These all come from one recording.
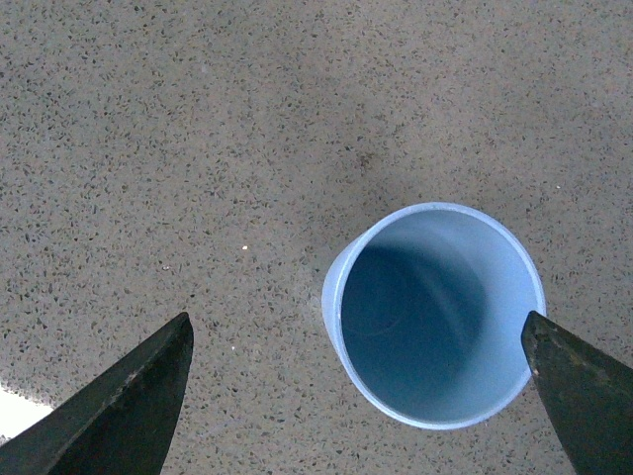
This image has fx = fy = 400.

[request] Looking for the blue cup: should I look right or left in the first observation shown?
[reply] Right
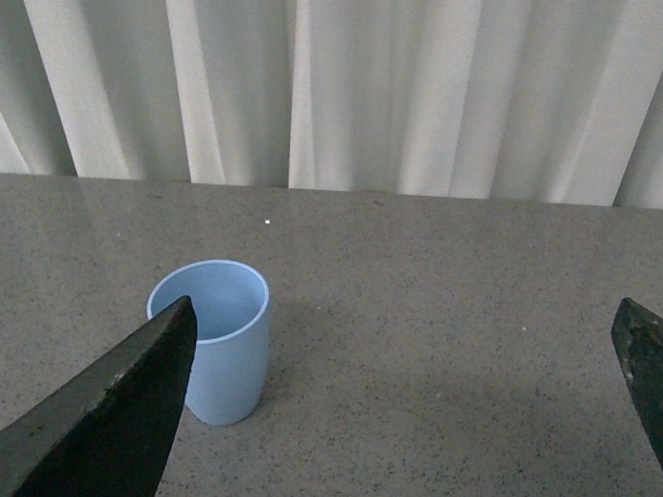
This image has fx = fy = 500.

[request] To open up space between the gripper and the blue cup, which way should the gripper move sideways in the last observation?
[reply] Right
